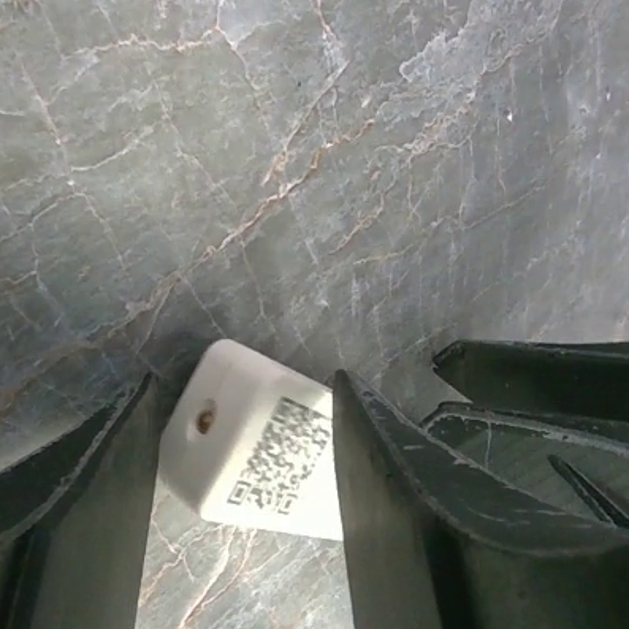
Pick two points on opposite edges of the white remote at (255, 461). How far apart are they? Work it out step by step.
Physical span: about 3.8 cm
Edge pixels: (246, 527), (270, 360)
Apparent span = sqrt((270 - 246)^2 + (527 - 360)^2) = 169 px
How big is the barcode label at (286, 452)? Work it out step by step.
Physical span: about 2.5 cm
Edge pixels: (257, 509), (309, 409)
Apparent span = sqrt((309 - 257)^2 + (509 - 409)^2) = 113 px
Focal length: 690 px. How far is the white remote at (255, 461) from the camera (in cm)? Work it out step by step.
Depth = focal length * physical span / apparent span = 690 * 3.8 / 169 = 15.5 cm
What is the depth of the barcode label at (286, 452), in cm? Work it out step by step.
Depth = focal length * physical span / apparent span = 690 * 2.5 / 113 = 15.3 cm
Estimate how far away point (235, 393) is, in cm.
14.5
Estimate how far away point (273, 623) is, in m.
0.220
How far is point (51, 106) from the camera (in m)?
0.117
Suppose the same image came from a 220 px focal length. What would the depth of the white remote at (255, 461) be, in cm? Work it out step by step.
Depth = focal length * physical span / apparent span = 220 * 3.8 / 169 = 4.9 cm
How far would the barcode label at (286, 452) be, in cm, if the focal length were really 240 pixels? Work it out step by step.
Depth = focal length * physical span / apparent span = 240 * 2.5 / 113 = 5.3 cm
